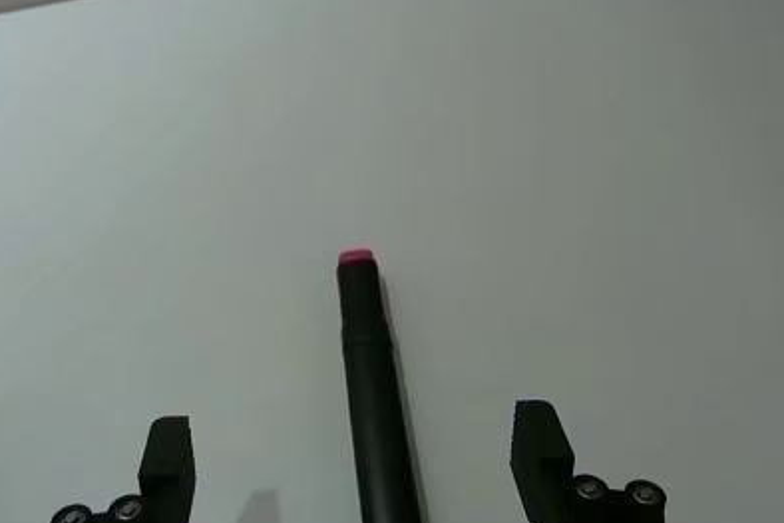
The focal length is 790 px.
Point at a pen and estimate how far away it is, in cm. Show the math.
Pixel: (367, 323)
Endpoints: (351, 426), (409, 419)
Size in pixels = sqrt((409 - 351)^2 + (426 - 419)^2) = 58 px
True size: about 1.6 cm
Depth = focal length * true size / size in pixels = 790 * 1.6 / 58 = 21.8 cm
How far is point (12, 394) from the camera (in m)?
0.259
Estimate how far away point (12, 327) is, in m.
0.276
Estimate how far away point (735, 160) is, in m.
0.285
